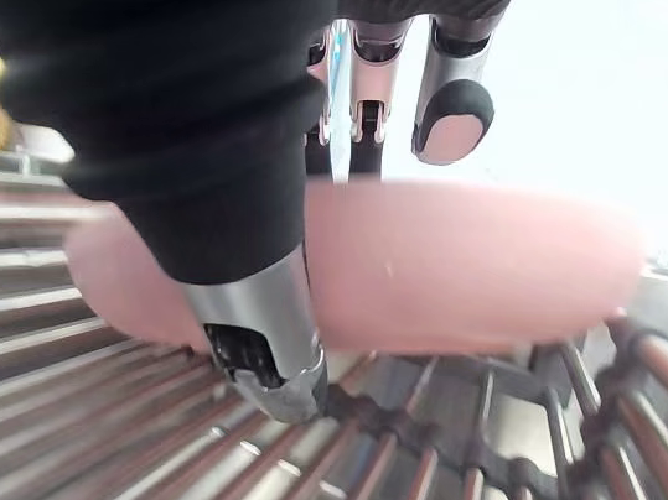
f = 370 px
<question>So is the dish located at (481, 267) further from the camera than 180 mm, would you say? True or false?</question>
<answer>False</answer>
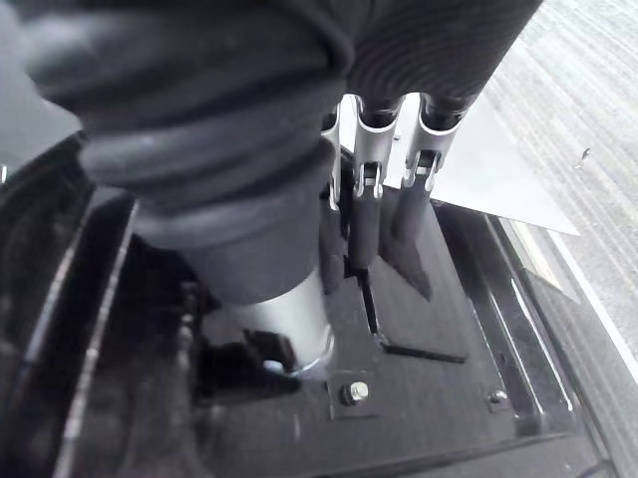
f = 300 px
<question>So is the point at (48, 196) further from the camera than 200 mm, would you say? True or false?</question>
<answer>False</answer>
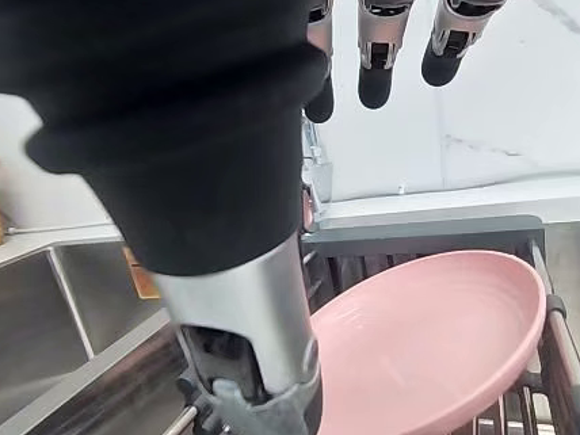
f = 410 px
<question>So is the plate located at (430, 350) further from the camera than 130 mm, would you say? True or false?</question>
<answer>True</answer>
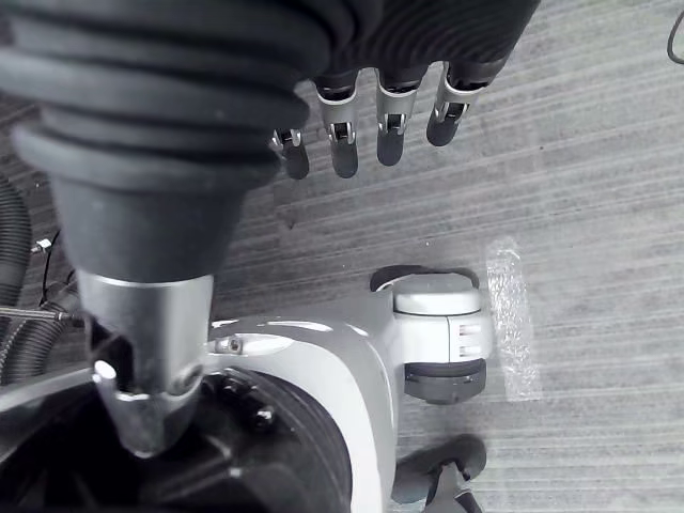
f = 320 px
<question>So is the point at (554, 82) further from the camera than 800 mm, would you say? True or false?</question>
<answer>False</answer>
